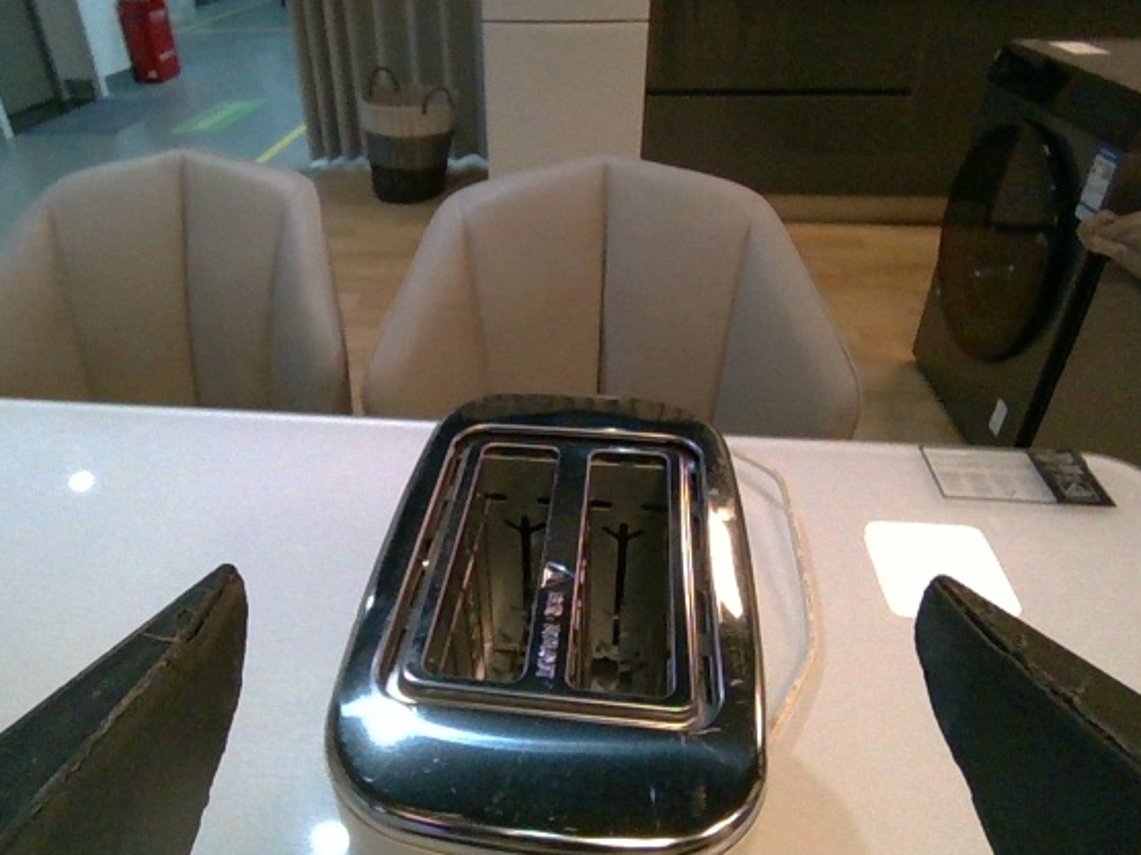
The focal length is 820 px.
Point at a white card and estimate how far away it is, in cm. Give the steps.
Location: (940, 560)
Endpoints: (874, 570), (999, 565)
Span in the image = √((999 − 874)² + (570 − 565)²) = 125 px
Actual span ≈ 9.6 cm
Depth = focal length × actual span ÷ span in the image = 820 × 9.6 ÷ 125 = 63.0 cm
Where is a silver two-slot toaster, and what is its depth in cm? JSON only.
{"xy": [553, 655], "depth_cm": 29.6}
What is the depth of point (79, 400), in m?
0.979
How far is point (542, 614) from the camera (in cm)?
31.1
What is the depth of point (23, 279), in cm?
91.8
